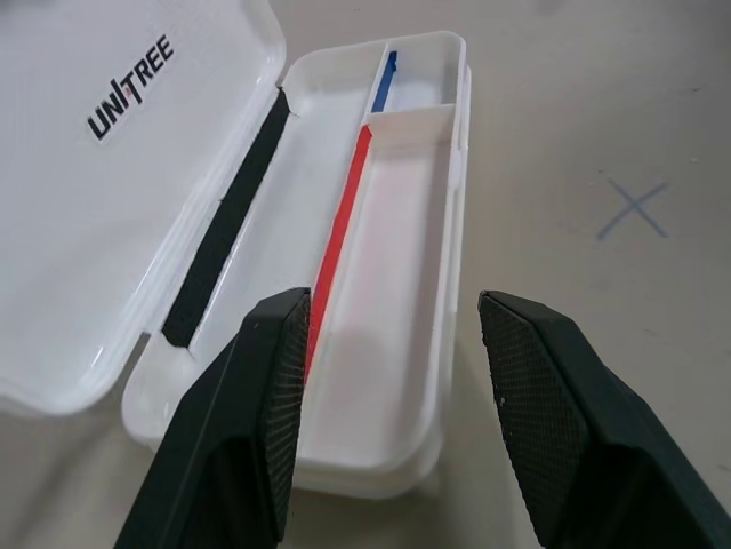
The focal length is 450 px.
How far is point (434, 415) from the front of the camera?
0.09 meters

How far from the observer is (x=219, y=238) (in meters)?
0.16

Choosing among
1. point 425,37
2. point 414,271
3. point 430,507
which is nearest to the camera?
point 430,507

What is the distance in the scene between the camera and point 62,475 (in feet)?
0.43

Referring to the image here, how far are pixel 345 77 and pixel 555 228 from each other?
5.08 inches

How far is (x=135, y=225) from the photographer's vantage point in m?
0.14

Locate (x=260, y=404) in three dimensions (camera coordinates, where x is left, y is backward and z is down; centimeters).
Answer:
(1.5, -6.4, 1.8)

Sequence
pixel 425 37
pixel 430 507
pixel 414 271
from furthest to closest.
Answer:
pixel 425 37 > pixel 414 271 > pixel 430 507

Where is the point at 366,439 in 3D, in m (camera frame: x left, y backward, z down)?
(0.000, -0.109, 0.040)

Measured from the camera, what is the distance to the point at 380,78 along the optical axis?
0.19 meters

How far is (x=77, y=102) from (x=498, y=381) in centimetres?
13.6

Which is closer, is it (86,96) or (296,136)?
(86,96)

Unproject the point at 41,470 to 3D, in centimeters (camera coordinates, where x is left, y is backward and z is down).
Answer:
(9.6, -13.3, 5.8)

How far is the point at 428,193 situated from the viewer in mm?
164

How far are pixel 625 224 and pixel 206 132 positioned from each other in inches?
5.90

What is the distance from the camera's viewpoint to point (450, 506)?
94mm

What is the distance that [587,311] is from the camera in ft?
0.39

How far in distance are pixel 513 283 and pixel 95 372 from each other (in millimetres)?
121

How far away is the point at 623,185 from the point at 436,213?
0.195 feet

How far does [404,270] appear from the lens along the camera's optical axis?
14.6cm

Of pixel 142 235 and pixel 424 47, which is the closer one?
pixel 142 235

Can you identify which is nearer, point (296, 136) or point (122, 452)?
point (122, 452)

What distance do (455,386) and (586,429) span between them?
0.185 ft
